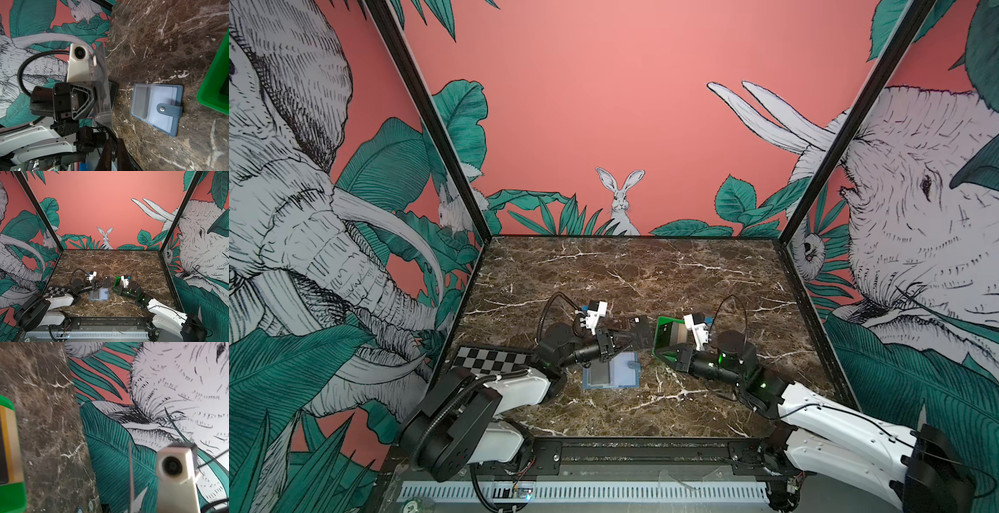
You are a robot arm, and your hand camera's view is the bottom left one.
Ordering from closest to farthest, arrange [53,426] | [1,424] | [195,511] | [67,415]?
1. [195,511]
2. [1,424]
3. [53,426]
4. [67,415]

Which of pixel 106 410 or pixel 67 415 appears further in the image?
pixel 106 410

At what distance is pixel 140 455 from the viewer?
0.718 meters

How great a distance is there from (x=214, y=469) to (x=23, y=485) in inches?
24.66

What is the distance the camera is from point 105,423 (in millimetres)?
739

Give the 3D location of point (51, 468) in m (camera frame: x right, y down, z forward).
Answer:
(-0.125, 0.080, 0.410)

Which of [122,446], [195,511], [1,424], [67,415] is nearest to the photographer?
[195,511]

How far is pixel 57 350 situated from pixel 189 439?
18.85 inches

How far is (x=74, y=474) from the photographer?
1.668ft

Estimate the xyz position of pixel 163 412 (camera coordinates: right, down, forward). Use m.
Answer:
(0.169, -0.044, 0.702)

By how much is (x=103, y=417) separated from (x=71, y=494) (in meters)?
0.327

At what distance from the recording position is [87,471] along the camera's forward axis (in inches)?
24.07

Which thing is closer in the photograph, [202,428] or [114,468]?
[202,428]

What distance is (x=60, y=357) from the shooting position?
0.608 metres

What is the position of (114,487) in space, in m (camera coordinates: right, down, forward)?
(0.001, 0.212, 0.737)

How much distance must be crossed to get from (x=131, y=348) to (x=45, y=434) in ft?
1.439

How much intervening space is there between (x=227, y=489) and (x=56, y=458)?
1.917ft

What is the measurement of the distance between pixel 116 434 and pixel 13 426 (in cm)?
48.7

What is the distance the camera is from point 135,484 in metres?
0.724

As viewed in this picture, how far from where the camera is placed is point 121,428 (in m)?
0.729

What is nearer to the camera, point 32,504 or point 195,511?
point 195,511

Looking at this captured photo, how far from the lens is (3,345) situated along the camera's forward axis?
0.362 metres

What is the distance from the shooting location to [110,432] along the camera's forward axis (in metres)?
0.736
